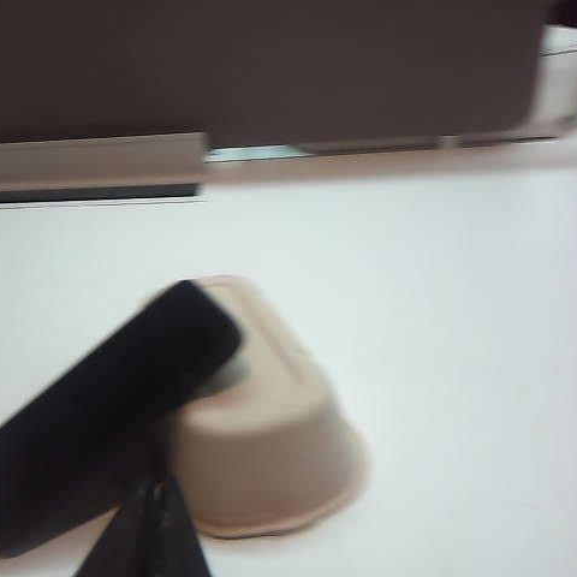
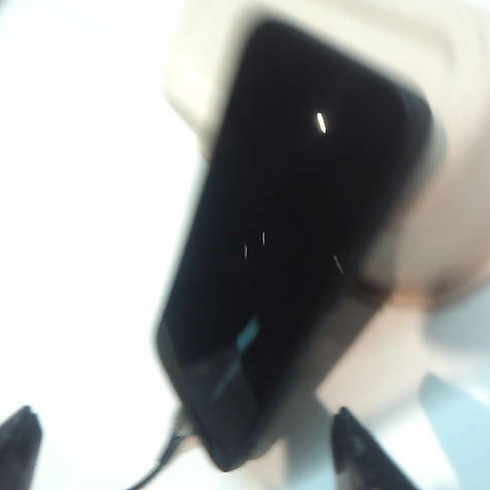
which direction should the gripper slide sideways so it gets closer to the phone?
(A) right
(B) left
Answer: A
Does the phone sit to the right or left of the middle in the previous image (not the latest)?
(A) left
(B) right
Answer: A
